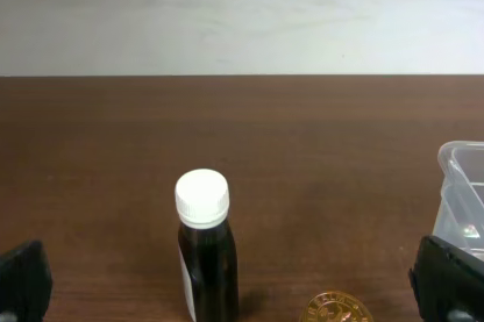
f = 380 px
- Compute the x-y correction (end-effector frame, no approach) needed to point the gripper at the gold-lidded jar at <335, 315>. [millimetres] Return JSON. Use signs: + is right and up.
- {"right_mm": 56, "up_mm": -111}
- In gripper-forward terms, how far away is the gold-lidded jar at <335, 315> from the tips? [millimetres] Return JSON.
- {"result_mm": 68}
- How much lateral travel brings the tool tip in line with the dark bottle at <201, 190>? [millimetres] Return JSON. Count right as positive.
- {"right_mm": -18}
- What's the along-axis gap between the gripper tips and the dark bottle at <201, 190>? [millimetres] Return JSON.
- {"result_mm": 100}
